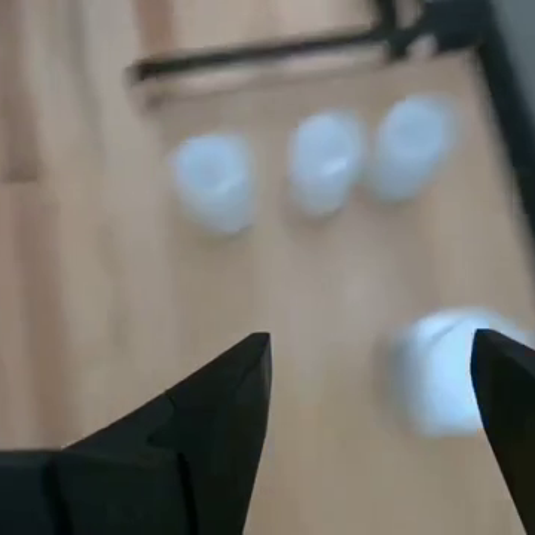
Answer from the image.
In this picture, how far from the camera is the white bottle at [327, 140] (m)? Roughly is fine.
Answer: 0.22 meters
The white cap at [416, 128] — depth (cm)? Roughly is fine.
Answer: 22 centimeters
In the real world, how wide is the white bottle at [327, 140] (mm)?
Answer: 33 millimeters
